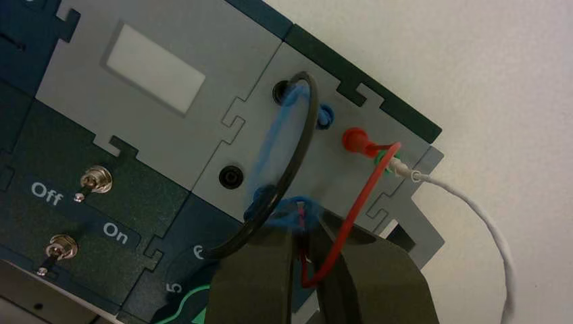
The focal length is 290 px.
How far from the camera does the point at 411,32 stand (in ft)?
0.732

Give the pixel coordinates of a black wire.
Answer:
[301, 148]

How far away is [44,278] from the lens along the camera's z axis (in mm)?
187

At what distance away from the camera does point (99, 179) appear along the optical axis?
16.3 cm

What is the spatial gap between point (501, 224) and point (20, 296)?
58.4 centimetres

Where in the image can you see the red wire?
[351, 217]

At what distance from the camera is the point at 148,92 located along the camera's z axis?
6.11 inches

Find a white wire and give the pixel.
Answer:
(477,209)

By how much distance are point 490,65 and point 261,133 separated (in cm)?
20.1

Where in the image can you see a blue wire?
[273, 131]

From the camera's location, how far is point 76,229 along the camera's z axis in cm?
17.7

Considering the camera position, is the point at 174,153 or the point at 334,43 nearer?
the point at 174,153

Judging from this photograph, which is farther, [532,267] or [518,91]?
[532,267]

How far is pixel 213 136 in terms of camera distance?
0.160 meters

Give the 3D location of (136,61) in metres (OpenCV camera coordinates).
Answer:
(-0.077, -0.054, 0.151)

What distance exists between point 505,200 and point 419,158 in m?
0.162

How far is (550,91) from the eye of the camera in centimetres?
23.3

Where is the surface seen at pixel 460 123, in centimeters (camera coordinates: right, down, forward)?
(15.0, -3.4, 24.0)

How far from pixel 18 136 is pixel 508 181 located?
0.364 meters

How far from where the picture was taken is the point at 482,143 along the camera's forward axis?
0.244 meters

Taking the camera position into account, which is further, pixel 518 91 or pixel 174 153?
pixel 518 91
